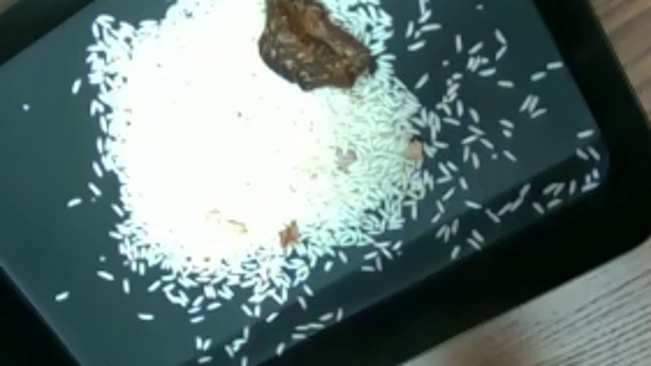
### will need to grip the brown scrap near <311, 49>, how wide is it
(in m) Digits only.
0.028

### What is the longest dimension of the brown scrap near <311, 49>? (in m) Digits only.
0.043

